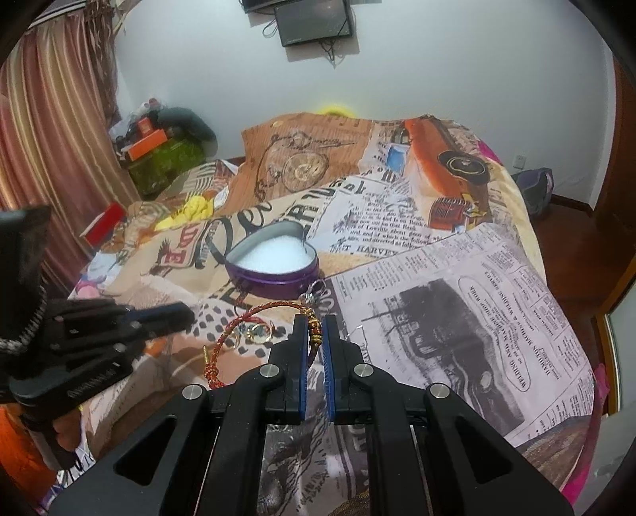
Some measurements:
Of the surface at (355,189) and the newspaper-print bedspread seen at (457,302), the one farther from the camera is the surface at (355,189).
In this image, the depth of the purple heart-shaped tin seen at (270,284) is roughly nine inches.
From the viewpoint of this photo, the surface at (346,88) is forty-four inches away.
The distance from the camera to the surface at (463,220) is eleven inches.
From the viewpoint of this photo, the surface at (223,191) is thirty-one inches away.
